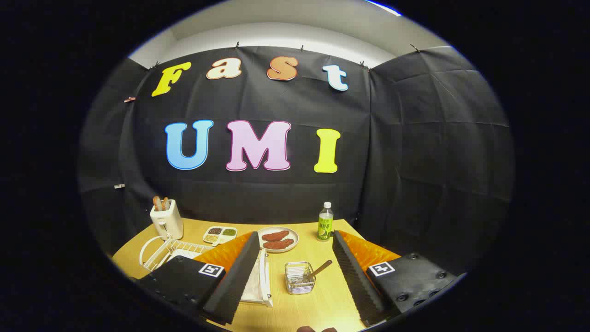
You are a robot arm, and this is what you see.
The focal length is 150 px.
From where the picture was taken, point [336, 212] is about 92.8 cm away.
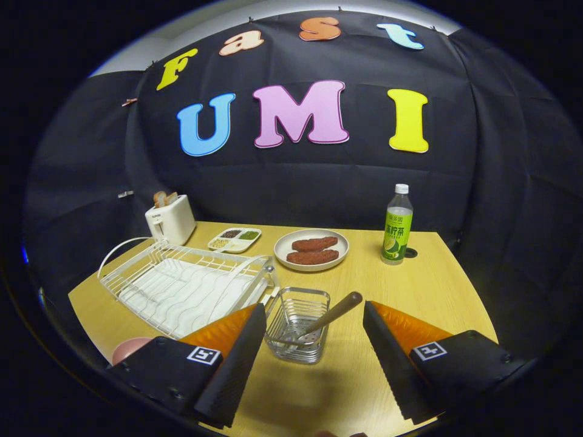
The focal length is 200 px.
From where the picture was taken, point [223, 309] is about 32.9 cm away.
